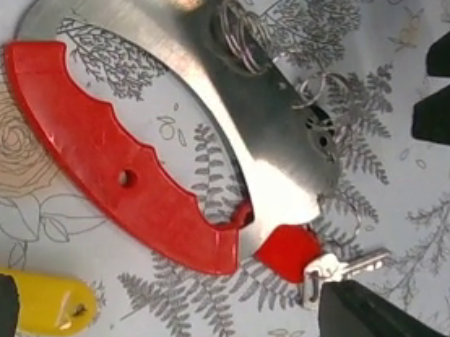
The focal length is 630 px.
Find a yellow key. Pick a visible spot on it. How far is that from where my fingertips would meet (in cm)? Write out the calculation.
Where the fingertips would meet: pixel (164, 292), depth ≈ 14.9 cm
Yellow key: pixel (33, 300), depth ≈ 21.2 cm
Ahead = object depth − fingertip depth = 21.2 − 14.9 = 6.3 cm
Right of the fingertips ≈ -4.6 cm
Down from the fingertips ≈ 1.1 cm
Straight-line distance = √(ahead² + right² + down²) = √(6.3² + (-4.6)² + 1.1²) = 7.9 cm
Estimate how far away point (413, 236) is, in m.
0.304
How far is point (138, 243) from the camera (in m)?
0.236
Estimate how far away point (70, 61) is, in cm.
21.6
